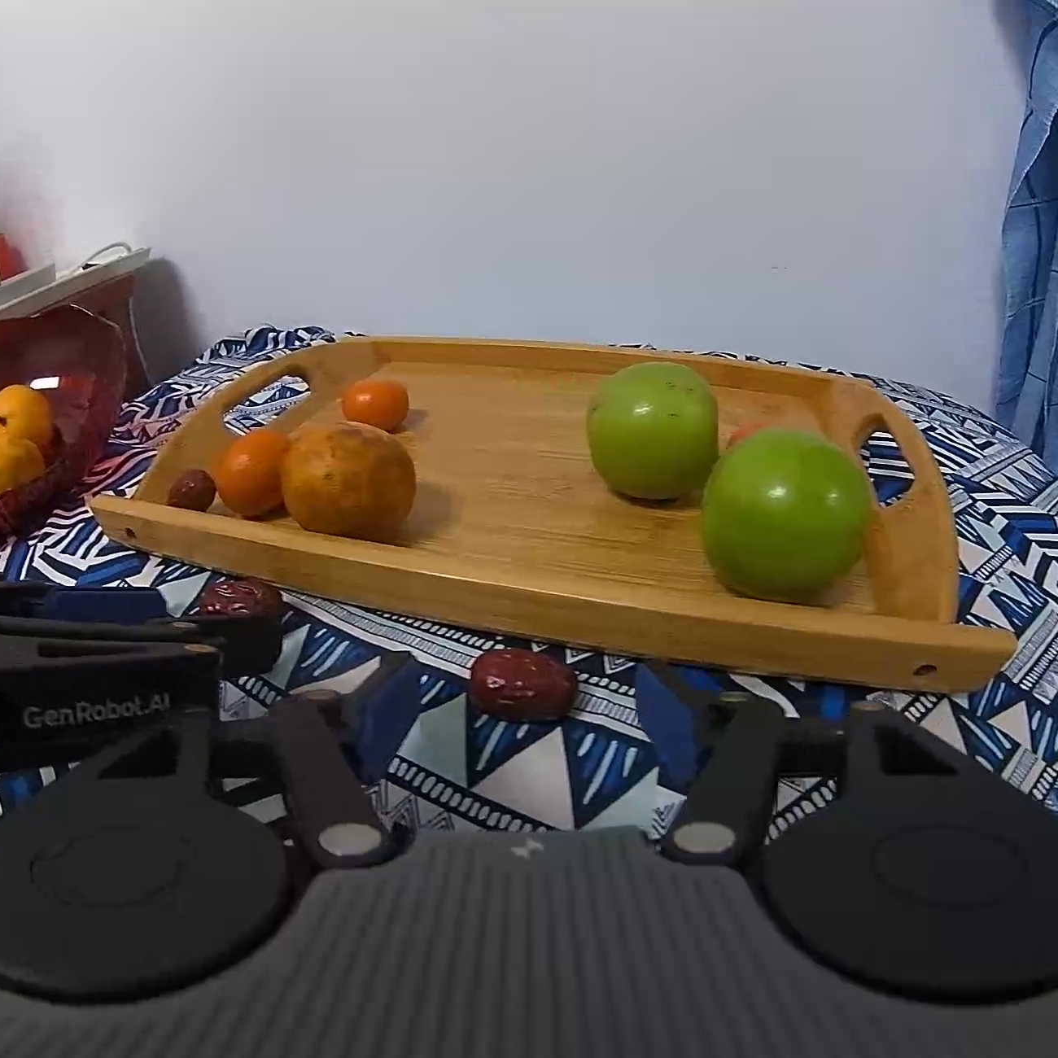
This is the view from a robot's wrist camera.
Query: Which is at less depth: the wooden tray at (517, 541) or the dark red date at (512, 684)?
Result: the dark red date
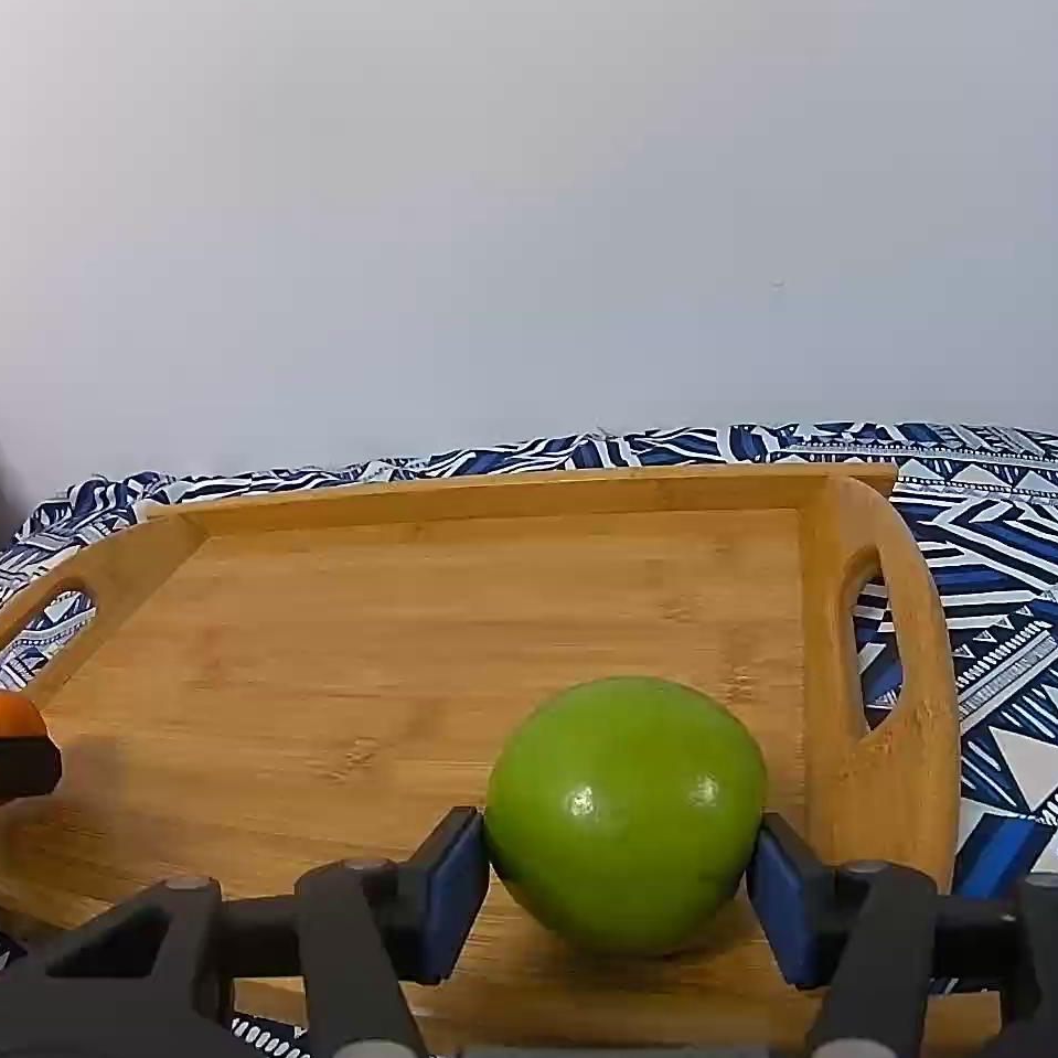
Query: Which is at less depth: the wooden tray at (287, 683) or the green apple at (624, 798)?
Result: the green apple
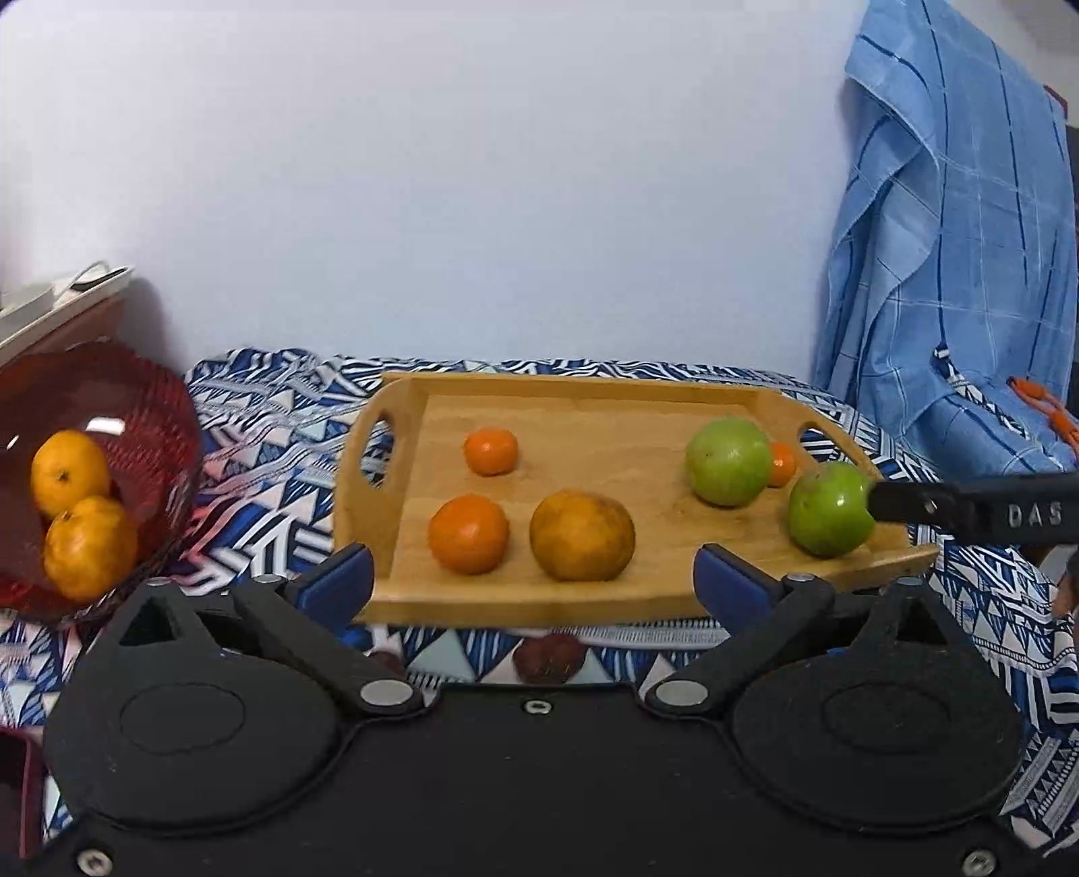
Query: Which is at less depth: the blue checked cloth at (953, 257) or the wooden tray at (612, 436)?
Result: the wooden tray
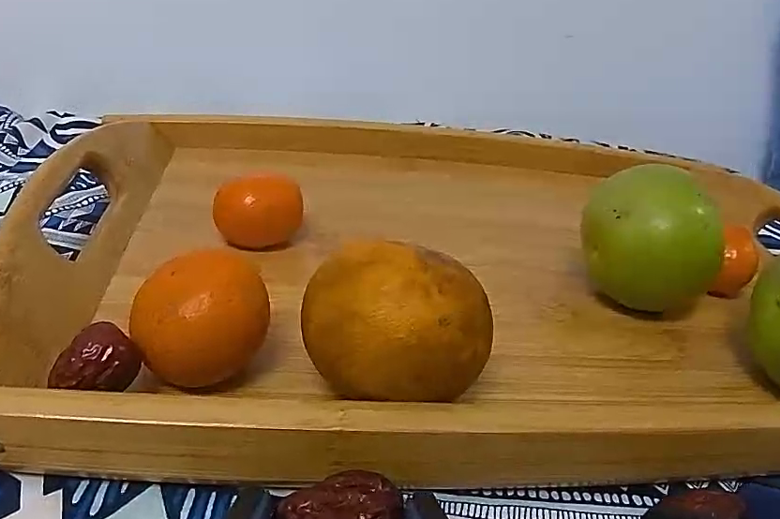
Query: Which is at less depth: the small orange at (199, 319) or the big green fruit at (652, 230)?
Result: the small orange
